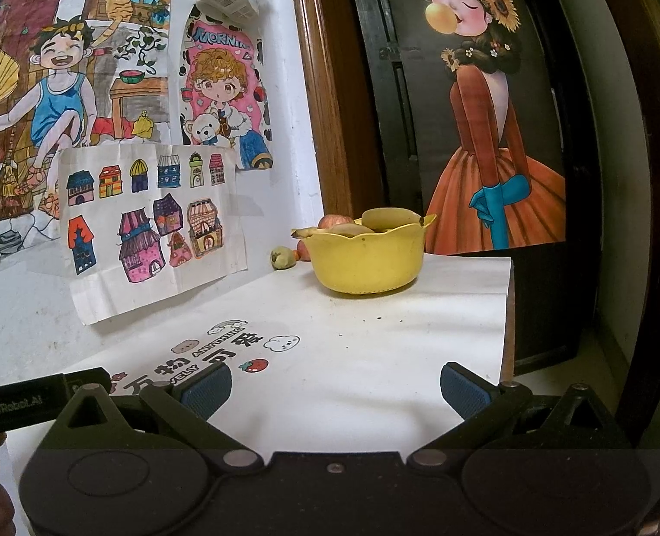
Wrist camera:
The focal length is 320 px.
<question>Find which of the green fruit @ (283, 257) and the yellow bowl @ (369, 266) lies farther from the camera.</question>
<answer>the green fruit</answer>
<question>Camera distance of the spot at pixel (94, 371)?</question>
<answer>151 mm</answer>
<question>The spot at pixel (413, 232) — depth?</question>
<answer>422 mm</answer>
<question>Measure the straight-line distance from the green fruit @ (283, 257) to the yellow bowl @ (369, 266).</question>
<answer>328 mm</answer>
<question>In this picture, how far from the camera is the spot at pixel (457, 175)?</question>
<answer>936 mm</answer>
<question>For this image, determine the depth of the spot at pixel (414, 188).</question>
<answer>946 mm</answer>
<question>What's the camera depth reading for the spot at pixel (209, 434)?</question>
<answer>61 mm</answer>
